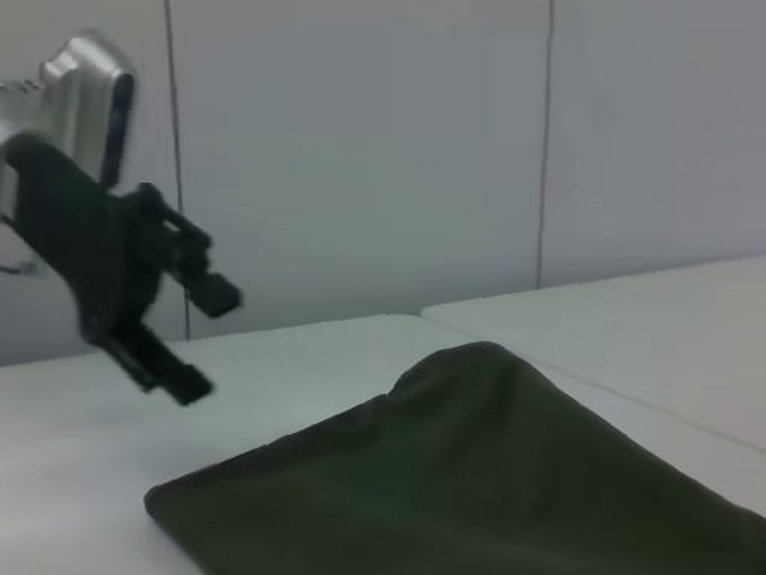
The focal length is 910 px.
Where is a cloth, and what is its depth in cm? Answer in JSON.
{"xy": [465, 521], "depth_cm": 45.4}
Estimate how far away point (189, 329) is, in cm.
88.5
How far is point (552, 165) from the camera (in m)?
1.001
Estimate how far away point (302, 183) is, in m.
0.900
